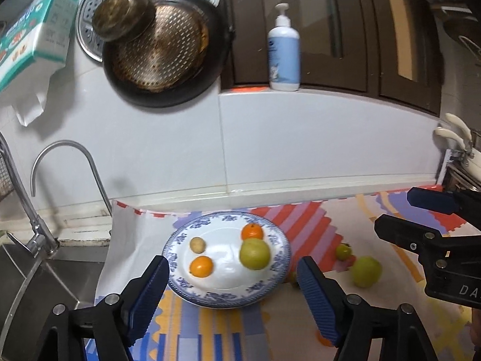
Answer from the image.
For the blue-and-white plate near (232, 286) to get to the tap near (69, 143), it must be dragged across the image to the left.
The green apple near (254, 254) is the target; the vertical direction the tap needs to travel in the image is down.
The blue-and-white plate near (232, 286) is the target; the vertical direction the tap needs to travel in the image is down.
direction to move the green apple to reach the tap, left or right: left
